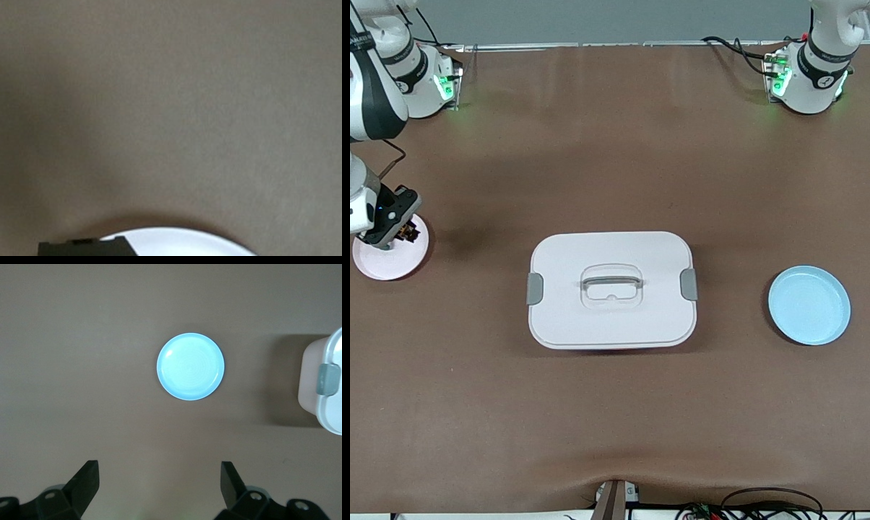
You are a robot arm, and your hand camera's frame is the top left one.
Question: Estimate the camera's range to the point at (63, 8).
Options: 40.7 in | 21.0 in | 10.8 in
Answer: 10.8 in

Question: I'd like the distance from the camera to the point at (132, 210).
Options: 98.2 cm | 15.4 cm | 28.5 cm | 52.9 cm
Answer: 28.5 cm

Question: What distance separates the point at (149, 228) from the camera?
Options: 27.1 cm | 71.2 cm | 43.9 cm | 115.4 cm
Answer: 27.1 cm

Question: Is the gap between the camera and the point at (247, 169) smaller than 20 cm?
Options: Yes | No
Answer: No

